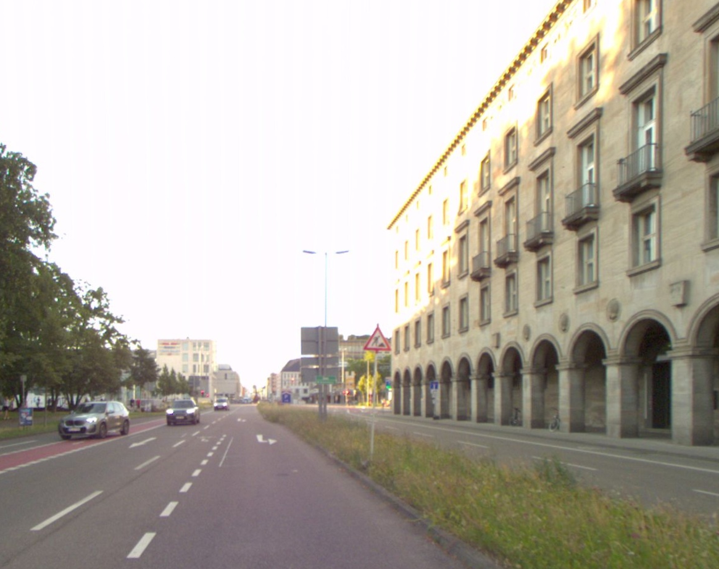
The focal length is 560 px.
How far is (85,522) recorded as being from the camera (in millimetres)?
6734

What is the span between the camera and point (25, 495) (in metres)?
8.71

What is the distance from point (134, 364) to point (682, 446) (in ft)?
139

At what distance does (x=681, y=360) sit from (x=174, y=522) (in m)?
19.9

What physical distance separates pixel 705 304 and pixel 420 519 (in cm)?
1830

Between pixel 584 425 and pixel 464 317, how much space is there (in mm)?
15430

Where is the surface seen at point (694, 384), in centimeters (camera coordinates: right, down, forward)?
(1075, 357, 2105)

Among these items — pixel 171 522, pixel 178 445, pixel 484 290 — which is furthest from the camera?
pixel 484 290

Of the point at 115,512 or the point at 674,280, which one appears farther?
the point at 674,280

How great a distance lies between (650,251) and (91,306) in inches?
1965

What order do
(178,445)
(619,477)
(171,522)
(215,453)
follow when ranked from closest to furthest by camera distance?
1. (171,522)
2. (619,477)
3. (215,453)
4. (178,445)

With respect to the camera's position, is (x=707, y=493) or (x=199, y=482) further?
(x=707, y=493)

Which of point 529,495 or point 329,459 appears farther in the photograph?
point 329,459

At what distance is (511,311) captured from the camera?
34.6 meters

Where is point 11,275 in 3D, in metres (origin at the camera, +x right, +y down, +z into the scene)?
(-18.32, -0.75, 27.24)

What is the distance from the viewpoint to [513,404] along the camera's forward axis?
34.9m

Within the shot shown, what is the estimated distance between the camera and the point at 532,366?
31.8 m

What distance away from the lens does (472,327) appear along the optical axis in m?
40.2

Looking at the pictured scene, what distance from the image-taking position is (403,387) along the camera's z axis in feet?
185

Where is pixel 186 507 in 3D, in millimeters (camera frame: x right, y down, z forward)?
(-2670, 3375, 7864)

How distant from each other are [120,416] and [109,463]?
10.3 meters

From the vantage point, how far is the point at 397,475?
9902 mm

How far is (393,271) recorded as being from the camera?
6282 cm
